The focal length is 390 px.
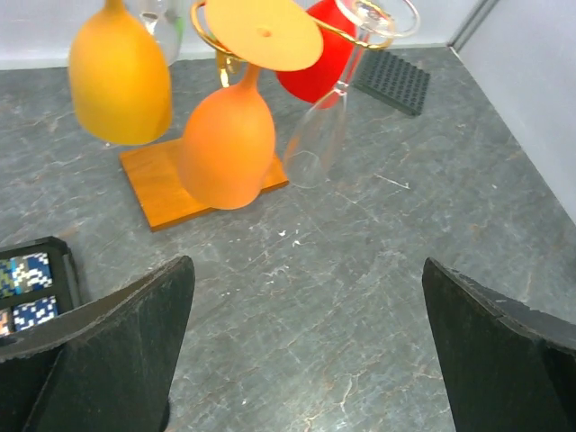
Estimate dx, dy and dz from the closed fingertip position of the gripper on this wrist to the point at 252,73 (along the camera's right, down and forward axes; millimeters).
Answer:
(-33, -119, 127)

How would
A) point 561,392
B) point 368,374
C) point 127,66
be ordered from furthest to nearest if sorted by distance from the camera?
point 368,374
point 127,66
point 561,392

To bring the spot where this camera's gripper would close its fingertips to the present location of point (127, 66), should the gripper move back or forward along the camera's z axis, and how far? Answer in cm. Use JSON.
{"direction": "forward", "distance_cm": 16.2}

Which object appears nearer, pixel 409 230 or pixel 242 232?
pixel 242 232

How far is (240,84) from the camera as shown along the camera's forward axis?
0.952 ft

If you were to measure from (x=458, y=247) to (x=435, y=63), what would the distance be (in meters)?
0.466

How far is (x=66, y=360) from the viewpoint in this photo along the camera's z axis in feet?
0.239

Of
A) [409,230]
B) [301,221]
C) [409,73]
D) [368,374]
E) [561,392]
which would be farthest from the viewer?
[409,73]

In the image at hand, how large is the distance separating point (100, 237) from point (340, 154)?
15.35 inches

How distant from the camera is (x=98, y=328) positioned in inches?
3.33

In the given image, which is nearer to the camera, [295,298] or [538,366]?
[538,366]

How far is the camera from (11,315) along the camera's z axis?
1.283 ft

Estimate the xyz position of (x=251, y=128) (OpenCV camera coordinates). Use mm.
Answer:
(-28, -69, 307)

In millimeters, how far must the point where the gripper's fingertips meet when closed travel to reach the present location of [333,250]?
437

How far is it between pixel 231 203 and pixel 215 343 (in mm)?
205

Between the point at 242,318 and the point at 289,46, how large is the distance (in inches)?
14.03

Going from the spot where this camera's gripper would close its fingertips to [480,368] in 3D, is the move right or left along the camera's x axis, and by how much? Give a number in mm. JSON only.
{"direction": "right", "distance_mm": 40}

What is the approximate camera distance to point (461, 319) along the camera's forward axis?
106 millimetres

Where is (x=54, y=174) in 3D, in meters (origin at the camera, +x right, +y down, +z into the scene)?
(-0.305, -0.055, 0.528)

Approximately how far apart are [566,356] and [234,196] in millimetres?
313

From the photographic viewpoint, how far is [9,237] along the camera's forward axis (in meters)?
0.479

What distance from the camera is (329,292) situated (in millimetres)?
549

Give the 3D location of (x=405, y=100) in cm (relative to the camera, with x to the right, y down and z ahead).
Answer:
(23.4, -23.0, 75.9)

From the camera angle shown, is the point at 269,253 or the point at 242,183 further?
the point at 269,253

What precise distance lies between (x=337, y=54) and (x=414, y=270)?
13.97 inches

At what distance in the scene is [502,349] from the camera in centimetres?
8.3

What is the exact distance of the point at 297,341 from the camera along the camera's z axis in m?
0.506
